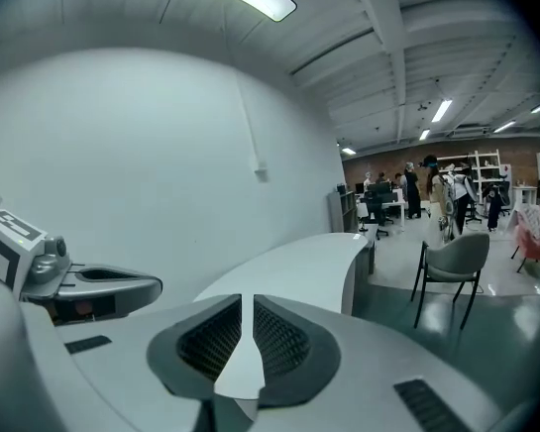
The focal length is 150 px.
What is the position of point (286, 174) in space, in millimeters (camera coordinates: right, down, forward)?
(140, -332, 1207)

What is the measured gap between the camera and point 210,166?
29.13 inches

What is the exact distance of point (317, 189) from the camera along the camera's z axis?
1.59 m

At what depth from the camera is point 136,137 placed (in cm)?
46.7

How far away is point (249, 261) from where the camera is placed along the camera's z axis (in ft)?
2.93

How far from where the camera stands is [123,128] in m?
0.42

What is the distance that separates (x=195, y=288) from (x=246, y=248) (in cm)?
36.8

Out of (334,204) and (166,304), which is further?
(334,204)

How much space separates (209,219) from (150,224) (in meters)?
0.29

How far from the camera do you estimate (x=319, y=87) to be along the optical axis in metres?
1.84

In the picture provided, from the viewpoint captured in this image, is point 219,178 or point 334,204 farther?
point 334,204

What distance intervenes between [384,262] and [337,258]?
2.14 meters

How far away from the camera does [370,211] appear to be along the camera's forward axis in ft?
10.82

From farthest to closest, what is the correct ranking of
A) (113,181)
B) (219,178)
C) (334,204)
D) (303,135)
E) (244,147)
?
(334,204)
(303,135)
(244,147)
(219,178)
(113,181)

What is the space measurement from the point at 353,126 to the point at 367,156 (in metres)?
1.89

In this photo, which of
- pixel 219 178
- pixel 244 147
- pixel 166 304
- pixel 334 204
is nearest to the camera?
pixel 166 304

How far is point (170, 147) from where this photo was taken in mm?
587

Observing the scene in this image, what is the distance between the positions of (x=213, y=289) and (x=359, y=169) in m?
5.76

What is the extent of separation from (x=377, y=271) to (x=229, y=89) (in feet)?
8.95

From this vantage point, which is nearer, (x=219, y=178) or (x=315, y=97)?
(x=219, y=178)

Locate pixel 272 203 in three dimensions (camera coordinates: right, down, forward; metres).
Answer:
(0.022, -0.087, 1.070)

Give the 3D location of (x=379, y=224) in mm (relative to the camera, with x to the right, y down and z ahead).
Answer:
(3040, 207, 3767)

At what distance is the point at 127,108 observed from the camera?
41.9cm
